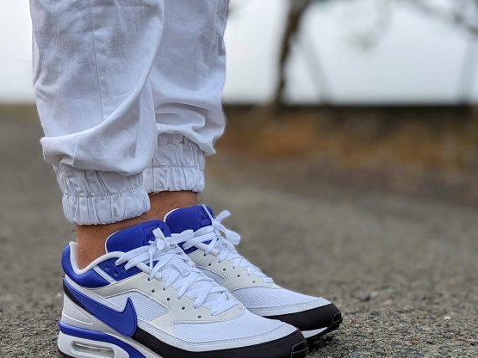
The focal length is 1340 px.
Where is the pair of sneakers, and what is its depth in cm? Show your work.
Location: (185, 305)
Opposite edges: (64, 287), (338, 324)
Apparent size = √((338 - 64)² + (324 - 287)²) = 276 px
True size ≈ 31.0 cm
Distance from the camera = focal length · true size / apparent size = 1340 · 31.0 / 276 = 150.5 cm
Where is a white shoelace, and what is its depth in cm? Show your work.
Location: (177, 271)
Opposite edges: (114, 252), (235, 305)
Apparent size = √((235 - 114)² + (305 - 252)²) = 132 px
True size ≈ 14.8 cm
Distance from the camera = focal length · true size / apparent size = 1340 · 14.8 / 132 = 150.2 cm
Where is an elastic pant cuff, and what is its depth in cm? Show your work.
Location: (101, 195)
Opposite edges: (60, 188), (149, 202)
Apparent size = √((149 - 60)² + (202 - 188)²) = 90 px
True size ≈ 9.8 cm
Distance from the camera = focal length · true size / apparent size = 1340 · 9.8 / 90 = 145.9 cm
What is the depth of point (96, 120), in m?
1.43
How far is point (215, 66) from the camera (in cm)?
163.4
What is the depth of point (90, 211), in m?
1.46
